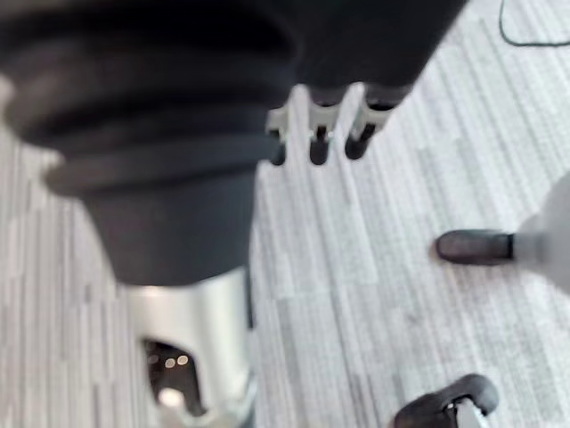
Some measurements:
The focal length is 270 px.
### Can you tell how far the surface at [383, 59] is from the camera? In inches, please. Number only.
3.6

### Can you tell how far the surface at [451, 77] is from the camera? In inches, please. Number only.
22.1

### Can you tell how far the surface at [321, 58] is from the camera? In inches, please. Number only.
2.7

### Can you tell how far the surface at [459, 367] is from the camera? In inches, please. Number only.
18.7

### Can you tell how far the surface at [277, 215] is from the camera? In inches, please. Number only.
24.9

